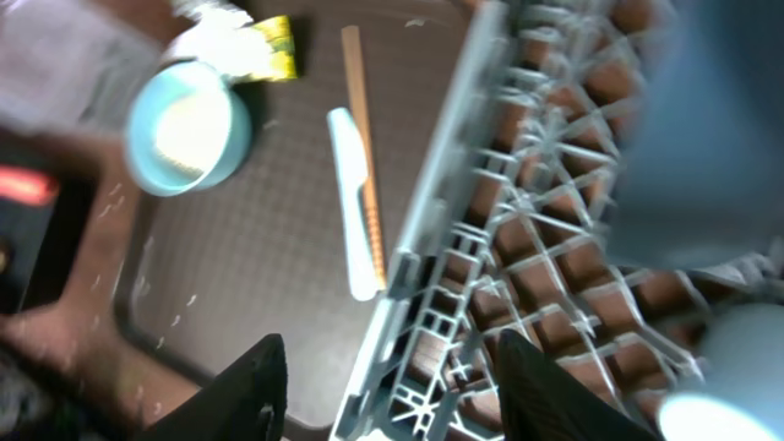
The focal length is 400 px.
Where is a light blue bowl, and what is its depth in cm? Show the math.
Pixel: (186, 79)
Edges: (144, 88), (220, 180)
Span in pixels = √((220 − 144)² + (180 − 88)²) = 119 px
Real span ≈ 11.6 cm
Distance = focal length × real span ÷ span in pixels = 400 × 11.6 ÷ 119 = 39.0 cm
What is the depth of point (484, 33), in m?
0.233
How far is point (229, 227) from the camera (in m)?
0.396
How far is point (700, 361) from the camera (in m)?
0.204
